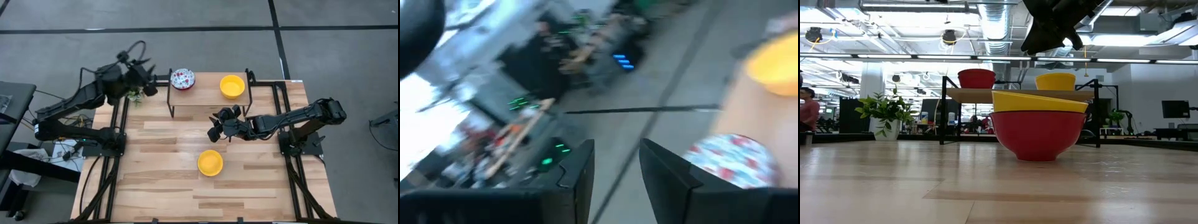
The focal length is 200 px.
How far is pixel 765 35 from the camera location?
192.6 cm

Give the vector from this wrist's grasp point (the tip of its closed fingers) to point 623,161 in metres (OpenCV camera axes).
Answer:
(0.234, 0.495, 2.076)

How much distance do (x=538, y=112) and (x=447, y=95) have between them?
1438 millimetres

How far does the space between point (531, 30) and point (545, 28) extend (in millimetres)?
236

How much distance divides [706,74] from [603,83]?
1.937 metres

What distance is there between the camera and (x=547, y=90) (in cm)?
354.4

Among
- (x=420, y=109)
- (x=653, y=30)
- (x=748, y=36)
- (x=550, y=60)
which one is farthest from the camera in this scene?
(x=653, y=30)

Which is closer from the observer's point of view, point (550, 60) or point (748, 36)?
point (748, 36)

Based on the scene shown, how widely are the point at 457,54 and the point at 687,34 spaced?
3.503 m

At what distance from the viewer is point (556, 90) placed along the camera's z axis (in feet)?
11.899

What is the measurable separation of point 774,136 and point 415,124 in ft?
12.260

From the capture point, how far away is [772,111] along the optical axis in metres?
0.350

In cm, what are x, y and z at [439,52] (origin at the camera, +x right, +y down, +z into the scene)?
(-235.9, -91.0, 291.9)

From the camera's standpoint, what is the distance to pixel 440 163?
2.676 meters

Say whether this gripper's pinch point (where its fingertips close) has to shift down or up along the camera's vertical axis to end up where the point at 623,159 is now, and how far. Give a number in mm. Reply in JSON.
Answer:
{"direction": "down", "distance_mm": 480}

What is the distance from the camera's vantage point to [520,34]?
3338 millimetres

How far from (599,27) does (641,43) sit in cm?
92.2

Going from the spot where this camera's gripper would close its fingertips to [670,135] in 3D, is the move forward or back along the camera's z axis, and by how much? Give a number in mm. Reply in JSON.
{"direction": "forward", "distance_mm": 1818}

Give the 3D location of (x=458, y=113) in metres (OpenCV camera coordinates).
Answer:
(-2.103, -0.007, 2.962)

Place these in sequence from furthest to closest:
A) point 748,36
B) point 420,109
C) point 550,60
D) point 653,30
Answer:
point 653,30, point 550,60, point 420,109, point 748,36

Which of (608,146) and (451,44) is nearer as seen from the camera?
(608,146)

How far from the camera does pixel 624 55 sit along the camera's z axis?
11.239 feet

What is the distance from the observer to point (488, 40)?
316.4 centimetres

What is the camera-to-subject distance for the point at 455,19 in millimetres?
2985

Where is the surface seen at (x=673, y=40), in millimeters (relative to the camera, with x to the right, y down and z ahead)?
(1175, -1181, 3231)

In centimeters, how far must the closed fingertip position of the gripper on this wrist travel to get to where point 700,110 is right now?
198.3

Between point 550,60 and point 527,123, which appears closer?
point 527,123
